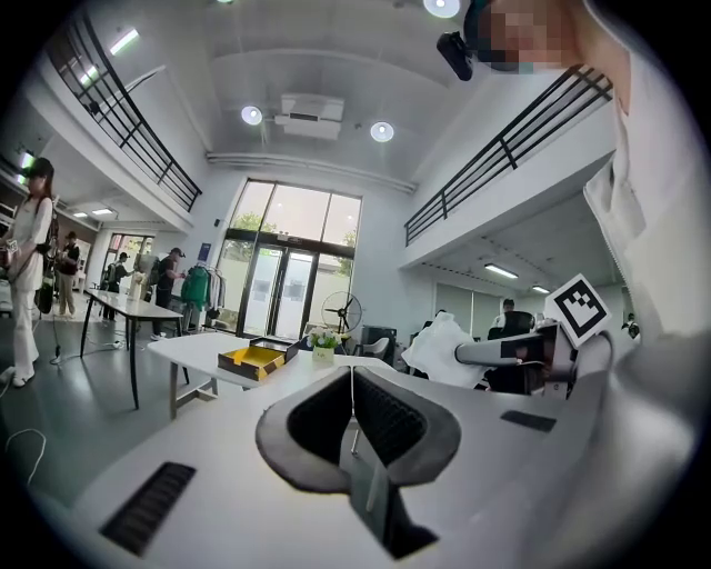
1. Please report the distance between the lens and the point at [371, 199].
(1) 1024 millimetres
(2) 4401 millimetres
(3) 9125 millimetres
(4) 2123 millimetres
2
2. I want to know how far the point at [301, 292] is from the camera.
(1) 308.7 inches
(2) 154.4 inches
2
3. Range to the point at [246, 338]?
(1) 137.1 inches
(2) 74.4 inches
1
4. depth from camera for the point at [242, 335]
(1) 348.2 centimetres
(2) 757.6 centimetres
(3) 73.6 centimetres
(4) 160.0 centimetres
1
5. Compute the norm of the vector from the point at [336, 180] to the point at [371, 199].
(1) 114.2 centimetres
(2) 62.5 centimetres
1
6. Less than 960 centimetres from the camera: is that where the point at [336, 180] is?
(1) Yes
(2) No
1
